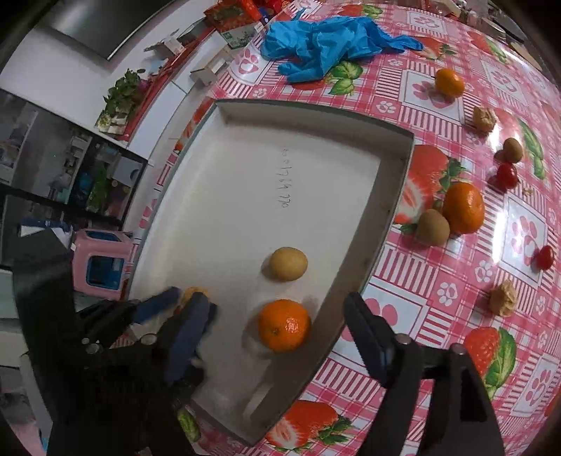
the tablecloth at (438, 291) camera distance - 13 centimetres
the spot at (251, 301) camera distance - 18 centimetres
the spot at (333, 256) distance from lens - 16 centimetres
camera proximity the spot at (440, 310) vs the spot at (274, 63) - the spot at (440, 310)
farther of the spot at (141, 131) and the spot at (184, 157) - the spot at (141, 131)
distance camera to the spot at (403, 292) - 14 centimetres
